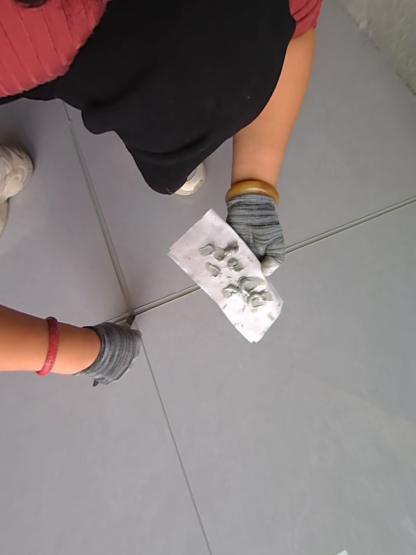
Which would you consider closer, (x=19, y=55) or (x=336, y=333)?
(x=19, y=55)

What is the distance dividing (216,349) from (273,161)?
32.4cm

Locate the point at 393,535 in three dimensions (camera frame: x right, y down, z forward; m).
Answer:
(0.302, 0.421, 0.375)

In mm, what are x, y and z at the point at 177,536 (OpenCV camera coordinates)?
(-49, 419, 371)

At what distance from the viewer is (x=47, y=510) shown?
38.2 cm

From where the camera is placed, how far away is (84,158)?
533mm

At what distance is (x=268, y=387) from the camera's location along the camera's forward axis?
41.4 centimetres

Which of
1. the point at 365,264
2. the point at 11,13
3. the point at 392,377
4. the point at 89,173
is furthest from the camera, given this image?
the point at 89,173

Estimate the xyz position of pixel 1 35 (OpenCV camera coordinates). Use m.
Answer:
(-0.133, -0.156, 0.148)

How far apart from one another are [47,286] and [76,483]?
361 mm

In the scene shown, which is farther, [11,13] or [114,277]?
[114,277]

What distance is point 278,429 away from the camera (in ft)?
1.303

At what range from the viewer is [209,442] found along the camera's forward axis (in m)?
0.399

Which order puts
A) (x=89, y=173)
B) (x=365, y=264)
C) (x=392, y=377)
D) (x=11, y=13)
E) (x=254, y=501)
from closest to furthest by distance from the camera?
(x=11, y=13) < (x=254, y=501) < (x=392, y=377) < (x=365, y=264) < (x=89, y=173)

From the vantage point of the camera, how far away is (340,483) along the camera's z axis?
1.268 feet

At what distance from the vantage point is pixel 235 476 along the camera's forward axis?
384mm

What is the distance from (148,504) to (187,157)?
536 mm

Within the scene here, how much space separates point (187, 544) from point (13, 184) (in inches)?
29.46

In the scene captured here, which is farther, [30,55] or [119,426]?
[119,426]

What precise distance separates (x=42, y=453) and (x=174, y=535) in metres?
0.262

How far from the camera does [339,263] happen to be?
480 millimetres

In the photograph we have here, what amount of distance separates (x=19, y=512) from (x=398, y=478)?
64.0 centimetres

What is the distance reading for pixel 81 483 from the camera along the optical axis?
15.49 inches
